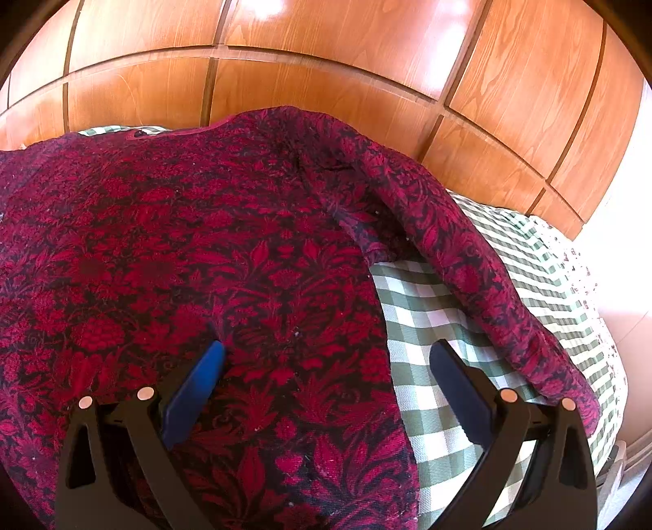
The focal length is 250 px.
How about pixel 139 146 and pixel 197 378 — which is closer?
pixel 197 378

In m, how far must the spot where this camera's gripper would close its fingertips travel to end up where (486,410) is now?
0.087

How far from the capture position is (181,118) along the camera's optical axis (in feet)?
1.025

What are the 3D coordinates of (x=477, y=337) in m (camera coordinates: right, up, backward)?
(0.123, -0.051, -0.173)

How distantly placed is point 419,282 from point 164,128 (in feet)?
1.491

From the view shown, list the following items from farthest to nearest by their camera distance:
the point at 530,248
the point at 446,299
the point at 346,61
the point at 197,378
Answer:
the point at 530,248
the point at 346,61
the point at 446,299
the point at 197,378

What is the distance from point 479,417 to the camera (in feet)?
0.199

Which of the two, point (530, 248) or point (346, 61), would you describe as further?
point (530, 248)

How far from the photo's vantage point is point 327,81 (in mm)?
304

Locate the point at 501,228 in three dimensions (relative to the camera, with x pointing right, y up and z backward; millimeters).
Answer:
(306, 80, -355)

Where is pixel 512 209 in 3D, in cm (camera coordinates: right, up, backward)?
(45.3, 15.8, -47.1)

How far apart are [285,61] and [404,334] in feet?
1.301

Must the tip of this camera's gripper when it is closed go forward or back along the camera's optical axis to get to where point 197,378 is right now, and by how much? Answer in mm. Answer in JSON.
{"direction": "back", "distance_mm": 60}

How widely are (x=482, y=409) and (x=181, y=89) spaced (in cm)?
49.3

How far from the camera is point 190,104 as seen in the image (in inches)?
11.76

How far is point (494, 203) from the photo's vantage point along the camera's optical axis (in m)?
0.463

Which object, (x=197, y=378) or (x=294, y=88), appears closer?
(x=197, y=378)

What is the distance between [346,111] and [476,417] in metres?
0.417

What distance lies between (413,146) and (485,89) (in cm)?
19.4

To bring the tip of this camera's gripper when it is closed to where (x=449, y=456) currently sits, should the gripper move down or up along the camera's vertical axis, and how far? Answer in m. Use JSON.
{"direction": "down", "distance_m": 0.067}

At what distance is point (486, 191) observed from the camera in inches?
17.46

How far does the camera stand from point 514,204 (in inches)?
18.17

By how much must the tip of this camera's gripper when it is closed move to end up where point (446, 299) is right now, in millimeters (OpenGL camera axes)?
(96, 17, -57)

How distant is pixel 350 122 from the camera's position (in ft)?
1.168

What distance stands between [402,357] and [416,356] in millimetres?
10

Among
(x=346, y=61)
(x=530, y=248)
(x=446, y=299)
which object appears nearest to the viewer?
(x=446, y=299)

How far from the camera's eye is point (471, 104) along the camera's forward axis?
0.315 m
